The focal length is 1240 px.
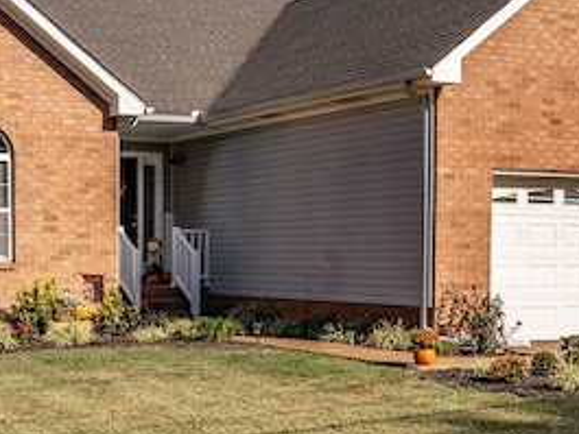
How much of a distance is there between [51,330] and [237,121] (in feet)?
16.6

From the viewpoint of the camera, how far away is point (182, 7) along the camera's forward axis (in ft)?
76.5

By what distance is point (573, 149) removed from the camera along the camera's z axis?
17.5m

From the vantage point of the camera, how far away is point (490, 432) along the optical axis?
9.92 metres

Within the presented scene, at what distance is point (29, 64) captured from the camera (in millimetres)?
17941

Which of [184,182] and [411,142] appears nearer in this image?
[411,142]

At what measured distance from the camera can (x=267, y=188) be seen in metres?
19.7

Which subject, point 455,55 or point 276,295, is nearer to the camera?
point 455,55

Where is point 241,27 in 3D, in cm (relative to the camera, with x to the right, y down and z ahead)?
(-90, -354, 2313)

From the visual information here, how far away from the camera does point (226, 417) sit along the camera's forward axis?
34.5 feet

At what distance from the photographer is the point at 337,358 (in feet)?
47.5

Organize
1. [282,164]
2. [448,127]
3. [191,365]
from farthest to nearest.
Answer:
[282,164], [448,127], [191,365]

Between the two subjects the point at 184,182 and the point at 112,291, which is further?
the point at 184,182

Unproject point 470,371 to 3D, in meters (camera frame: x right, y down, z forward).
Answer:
(1.91, 1.64, 13.32)

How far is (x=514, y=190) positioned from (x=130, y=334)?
18.5 feet

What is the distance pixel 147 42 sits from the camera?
21612mm

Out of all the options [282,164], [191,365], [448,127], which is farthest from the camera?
[282,164]

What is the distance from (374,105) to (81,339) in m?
5.16

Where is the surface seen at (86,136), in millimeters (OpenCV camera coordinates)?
(-3021, -1203, 18323)

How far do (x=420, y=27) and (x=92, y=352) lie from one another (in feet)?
21.7

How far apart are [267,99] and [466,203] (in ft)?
13.1

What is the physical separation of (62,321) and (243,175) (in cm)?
444

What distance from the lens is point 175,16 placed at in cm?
2290
